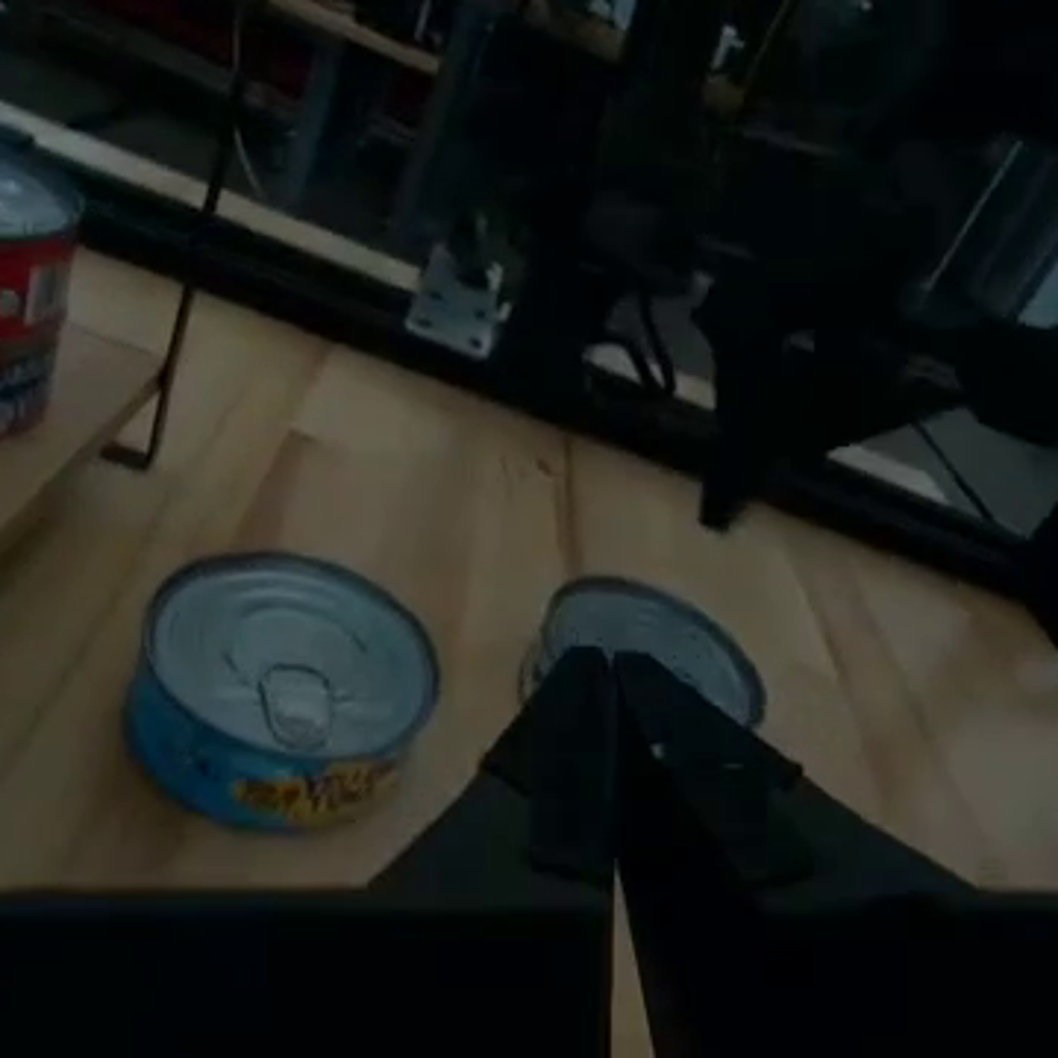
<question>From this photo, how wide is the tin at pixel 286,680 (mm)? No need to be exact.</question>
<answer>76 mm.</answer>
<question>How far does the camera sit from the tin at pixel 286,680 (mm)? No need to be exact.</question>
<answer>265 mm.</answer>
